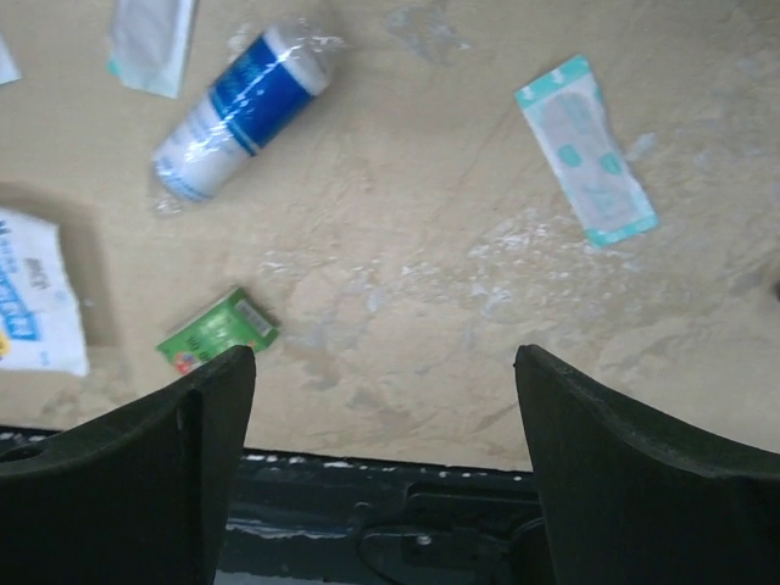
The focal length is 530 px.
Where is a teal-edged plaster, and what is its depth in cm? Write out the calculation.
Location: (585, 149)
Edge pixels: (548, 73), (625, 238)
Size in the image = sqrt((625 - 548)**2 + (238 - 73)**2) = 182 px
Actual size ~ 8.7 cm
Depth = focal length * actual size / size in the image = 530 * 8.7 / 182 = 25.3 cm
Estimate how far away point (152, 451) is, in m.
0.085
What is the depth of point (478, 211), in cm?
26.1
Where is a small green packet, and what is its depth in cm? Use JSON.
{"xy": [219, 329], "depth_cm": 27.5}
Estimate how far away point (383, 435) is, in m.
0.330
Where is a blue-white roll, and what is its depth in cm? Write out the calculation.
Location: (241, 110)
Edge pixels: (164, 184), (315, 40)
Size in the image = sqrt((315 - 164)**2 + (184 - 40)**2) = 209 px
Actual size ~ 8.6 cm
Depth = focal length * actual size / size in the image = 530 * 8.6 / 209 = 21.8 cm
